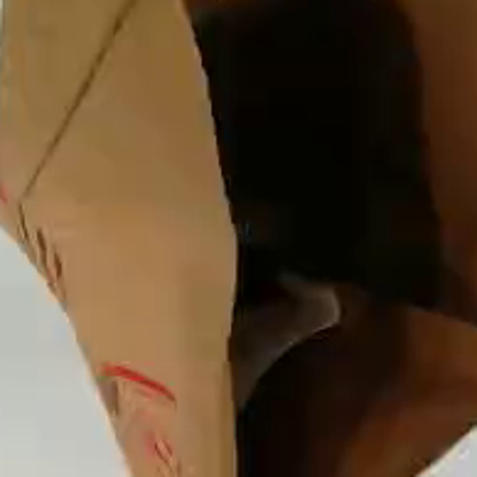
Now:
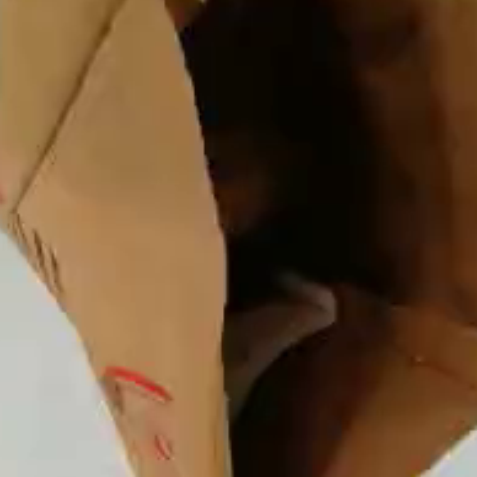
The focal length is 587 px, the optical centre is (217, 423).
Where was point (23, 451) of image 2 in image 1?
out of view
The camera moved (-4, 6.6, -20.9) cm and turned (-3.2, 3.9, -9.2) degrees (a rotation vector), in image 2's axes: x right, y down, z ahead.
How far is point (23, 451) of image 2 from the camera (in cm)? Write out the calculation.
Same point in image 1: out of view, so can't triangulate
Depth ≈ 87.0 cm
